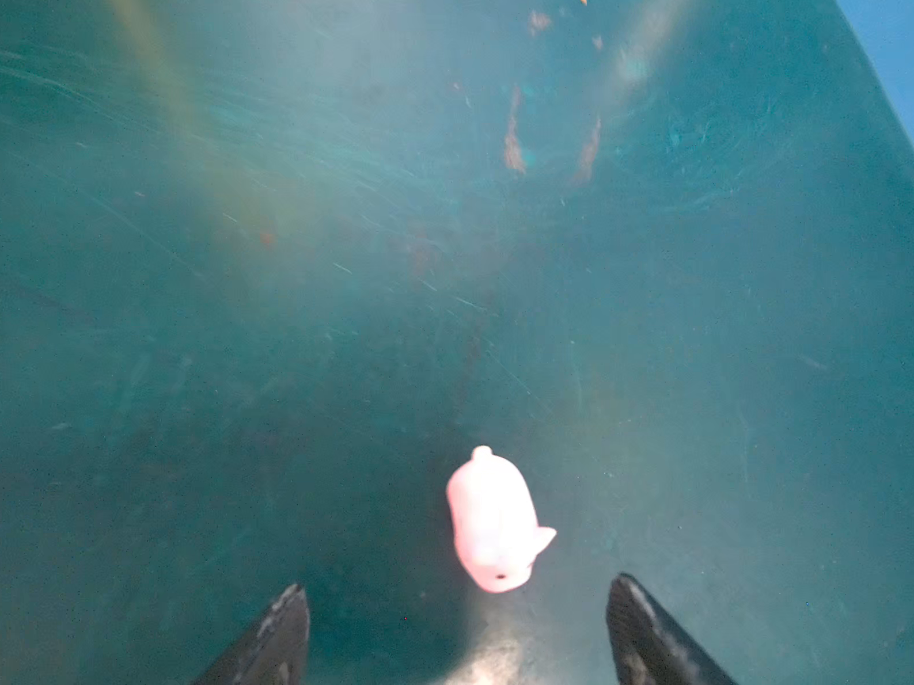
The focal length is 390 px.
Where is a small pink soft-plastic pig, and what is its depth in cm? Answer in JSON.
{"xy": [503, 537], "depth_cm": 13.7}
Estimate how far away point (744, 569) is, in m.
0.176
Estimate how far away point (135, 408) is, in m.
0.138
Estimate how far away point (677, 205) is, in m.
0.222
